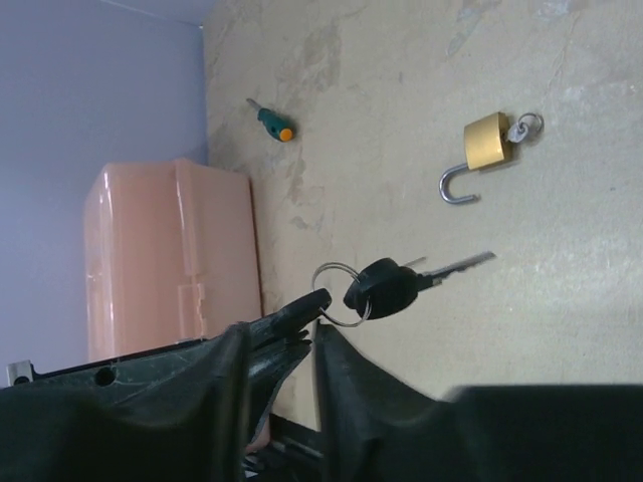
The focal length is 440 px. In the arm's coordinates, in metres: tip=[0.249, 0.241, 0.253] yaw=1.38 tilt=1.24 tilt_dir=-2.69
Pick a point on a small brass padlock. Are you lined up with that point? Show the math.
Small brass padlock: at (489, 133)
Going straight down, the gripper lands at: (620, 296)
Offset right in the picture ≈ -0.073 m
Offset up in the picture ≈ 0.117 m
Picture right, in the arm's axes = (cos(yaw), sin(yaw)) = (cos(1.38), sin(1.38)) = (0.190, 0.982)
Picture up, in the arm's axes = (-sin(yaw), cos(yaw)) = (-0.982, 0.190)
Move = offset right × picture right + offset up × picture up = -0.073 × (0.190, 0.982) + 0.117 × (-0.982, 0.190) = (-0.129, -0.049) m
New position = tip + move = (0.249, 0.241) + (-0.129, -0.049) = (0.120, 0.192) m
Distance to move = √((-0.129)² + (-0.049)²) = 0.138 m
Lined up (within 0.02 m)? 0.138 ≥ 0.02, so no
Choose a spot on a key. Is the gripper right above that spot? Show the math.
Key: at (389, 285)
Going straight down, the gripper lands at: (620, 296)
Offset right in the picture ≈ 0.020 m, ignoring height (the point only appears left of the landing spot because of the viewpoint)
Offset up in the picture ≈ 0.013 m
Picture right, in the arm's axes = (cos(yaw), sin(yaw)) = (cos(1.38), sin(1.38)) = (0.190, 0.982)
Picture up, in the arm's axes = (-sin(yaw), cos(yaw)) = (-0.982, 0.190)
Move = offset right × picture right + offset up × picture up = 0.020 × (0.190, 0.982) + 0.013 × (-0.982, 0.190) = (-0.009, 0.022) m
New position = tip + move = (0.249, 0.241) + (-0.009, 0.022) = (0.240, 0.263) m
Distance to move = √((-0.009)² + 0.022²) = 0.024 m
Lined up (within 0.02 m)? 0.024 ≥ 0.02, so no
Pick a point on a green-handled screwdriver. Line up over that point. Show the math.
Green-handled screwdriver: at (279, 128)
Going straight down, the gripper lands at: (620, 296)
Offset right in the picture ≈ -0.351 m
Offset up in the picture ≈ 0.195 m
Picture right, in the arm's axes = (cos(yaw), sin(yaw)) = (cos(1.38), sin(1.38)) = (0.190, 0.982)
Picture up, in the arm's axes = (-sin(yaw), cos(yaw)) = (-0.982, 0.190)
Move = offset right × picture right + offset up × picture up = -0.351 × (0.190, 0.982) + 0.195 × (-0.982, 0.190) = (-0.258, -0.308) m
New position = tip + move = (0.249, 0.241) + (-0.258, -0.308) = (-0.009, -0.067) m
Distance to move = √((-0.258)² + (-0.308)²) = 0.402 m
Lined up already (within 0.02 m)? 0.402 ≥ 0.02, so no
